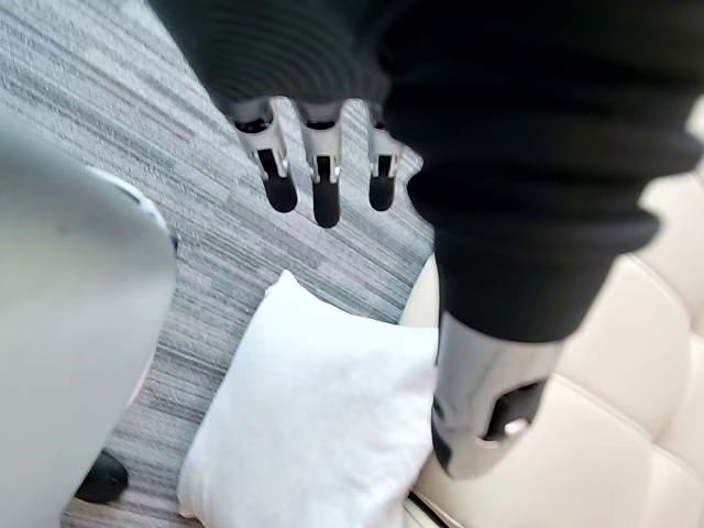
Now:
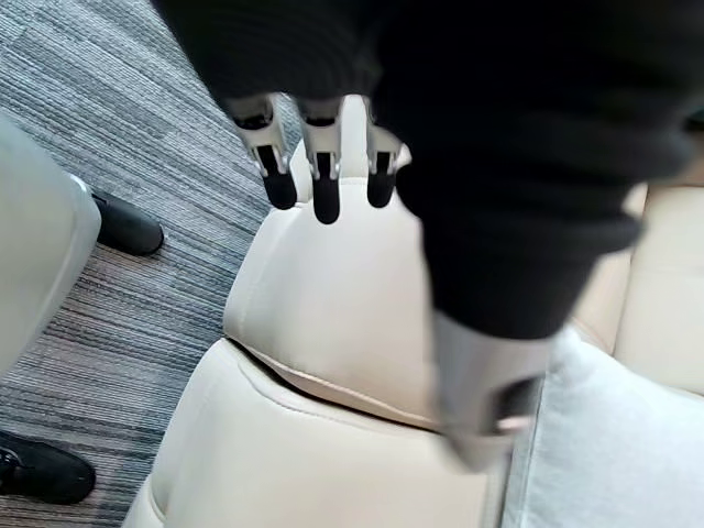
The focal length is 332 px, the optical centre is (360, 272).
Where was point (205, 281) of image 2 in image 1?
hidden
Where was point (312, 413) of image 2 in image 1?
out of view
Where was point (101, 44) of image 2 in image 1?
hidden
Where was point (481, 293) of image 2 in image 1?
on the gripper
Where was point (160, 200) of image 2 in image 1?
hidden
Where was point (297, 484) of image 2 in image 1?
out of view
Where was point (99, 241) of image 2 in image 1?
hidden
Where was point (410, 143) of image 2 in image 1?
on the gripper
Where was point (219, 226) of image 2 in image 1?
hidden
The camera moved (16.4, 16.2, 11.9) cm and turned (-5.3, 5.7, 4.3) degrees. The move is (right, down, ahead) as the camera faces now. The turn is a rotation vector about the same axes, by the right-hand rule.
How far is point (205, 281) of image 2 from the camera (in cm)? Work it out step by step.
Match in image 1: hidden, so can't triangulate
Depth ≈ 58.9 cm
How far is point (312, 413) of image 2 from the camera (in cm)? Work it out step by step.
Match in image 1: out of view, so can't triangulate
Depth ≈ 26.7 cm
